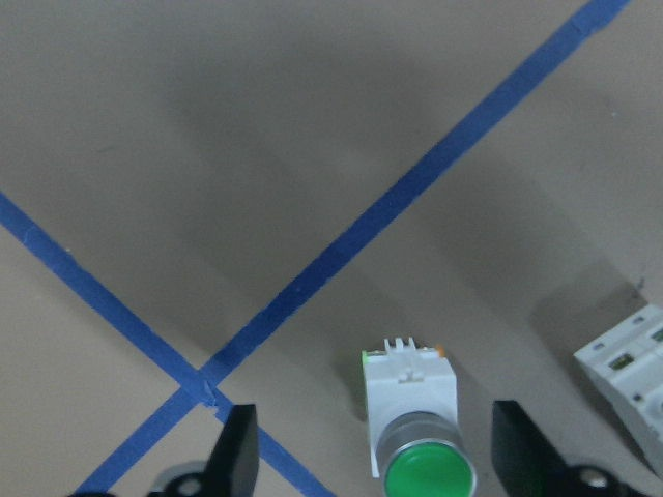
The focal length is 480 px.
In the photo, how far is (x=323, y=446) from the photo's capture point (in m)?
0.20

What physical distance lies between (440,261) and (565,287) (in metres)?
0.05

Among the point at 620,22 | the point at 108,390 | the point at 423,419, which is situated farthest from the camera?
the point at 108,390

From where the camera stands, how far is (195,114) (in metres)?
0.17

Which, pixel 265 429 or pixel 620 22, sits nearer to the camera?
pixel 620 22

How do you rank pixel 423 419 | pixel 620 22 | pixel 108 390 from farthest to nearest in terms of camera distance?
pixel 108 390 > pixel 620 22 > pixel 423 419

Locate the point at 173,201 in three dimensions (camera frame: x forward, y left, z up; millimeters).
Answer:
(179, 61, 17)

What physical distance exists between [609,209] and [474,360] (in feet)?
0.25

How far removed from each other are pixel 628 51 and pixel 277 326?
163 mm

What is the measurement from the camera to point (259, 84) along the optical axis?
0.17 meters

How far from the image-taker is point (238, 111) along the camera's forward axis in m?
0.17

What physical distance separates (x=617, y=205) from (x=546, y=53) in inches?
2.45

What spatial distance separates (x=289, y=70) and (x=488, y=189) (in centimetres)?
8.4

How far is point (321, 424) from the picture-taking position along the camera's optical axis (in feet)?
0.64

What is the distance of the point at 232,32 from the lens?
0.17 metres

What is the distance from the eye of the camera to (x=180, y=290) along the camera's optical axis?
0.18 m

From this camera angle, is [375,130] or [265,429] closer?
[375,130]

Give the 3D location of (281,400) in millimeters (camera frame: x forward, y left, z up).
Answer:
(193, 23, -62)

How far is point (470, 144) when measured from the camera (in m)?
0.17

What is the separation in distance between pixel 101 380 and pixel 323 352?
0.297ft

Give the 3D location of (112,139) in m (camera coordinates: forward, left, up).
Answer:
(0.175, 0.082, 0.039)

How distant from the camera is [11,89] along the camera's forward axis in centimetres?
17.1

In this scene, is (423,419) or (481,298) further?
(481,298)
